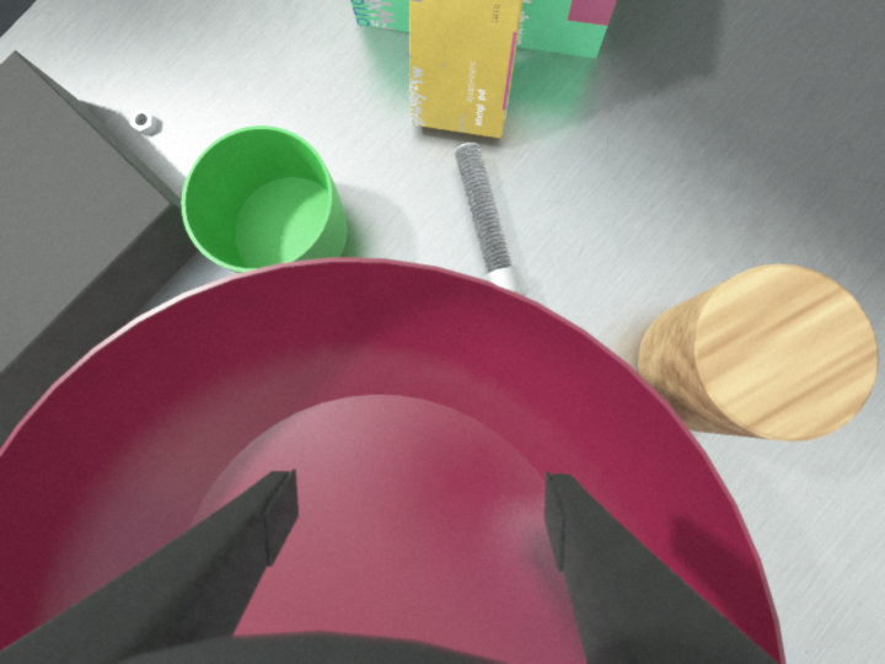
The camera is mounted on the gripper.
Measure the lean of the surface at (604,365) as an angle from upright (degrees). ~7 deg
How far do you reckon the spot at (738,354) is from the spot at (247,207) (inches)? ~8 inches
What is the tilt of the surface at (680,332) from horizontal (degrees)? ~90 deg
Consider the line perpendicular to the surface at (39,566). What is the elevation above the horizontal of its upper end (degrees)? ~27 deg
